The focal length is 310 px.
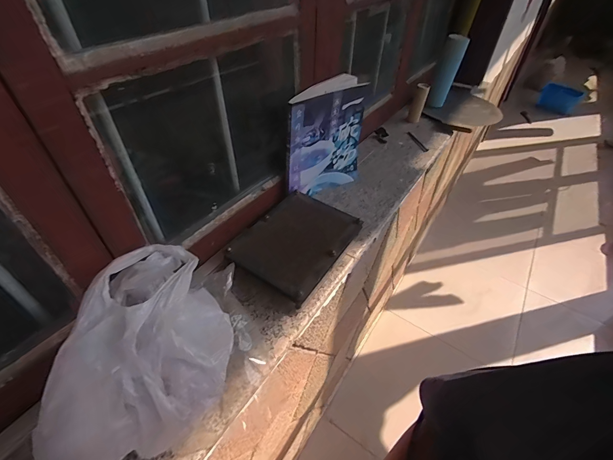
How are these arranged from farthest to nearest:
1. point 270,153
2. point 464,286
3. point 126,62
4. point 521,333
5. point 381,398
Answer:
point 464,286 > point 521,333 > point 381,398 > point 270,153 > point 126,62

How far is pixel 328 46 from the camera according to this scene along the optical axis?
52.8cm

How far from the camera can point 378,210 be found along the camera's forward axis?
0.626m

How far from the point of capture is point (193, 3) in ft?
1.206

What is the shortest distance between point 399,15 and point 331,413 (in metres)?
1.363

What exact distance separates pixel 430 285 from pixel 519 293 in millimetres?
479

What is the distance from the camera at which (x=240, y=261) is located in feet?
1.538

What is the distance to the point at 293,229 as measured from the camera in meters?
0.503

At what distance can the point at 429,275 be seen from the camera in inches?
71.67

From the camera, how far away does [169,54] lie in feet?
1.034

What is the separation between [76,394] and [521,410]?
1.195 feet

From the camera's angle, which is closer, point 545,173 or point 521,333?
point 521,333

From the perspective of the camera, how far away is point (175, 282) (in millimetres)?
306

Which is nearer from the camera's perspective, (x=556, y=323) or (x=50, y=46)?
(x=50, y=46)

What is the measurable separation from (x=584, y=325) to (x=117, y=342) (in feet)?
6.379

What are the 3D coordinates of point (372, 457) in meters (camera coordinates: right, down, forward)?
(0.250, 0.865, 1.181)

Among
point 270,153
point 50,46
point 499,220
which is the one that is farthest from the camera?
point 499,220

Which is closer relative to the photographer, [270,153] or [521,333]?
[270,153]

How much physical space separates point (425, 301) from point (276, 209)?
1392mm

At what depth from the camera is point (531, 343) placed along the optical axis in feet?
5.150

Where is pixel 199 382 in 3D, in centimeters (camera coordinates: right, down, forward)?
(-10.7, 15.2, 31.0)

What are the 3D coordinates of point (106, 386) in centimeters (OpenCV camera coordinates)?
(-17.1, 13.3, 26.5)

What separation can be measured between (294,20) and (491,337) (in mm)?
1784
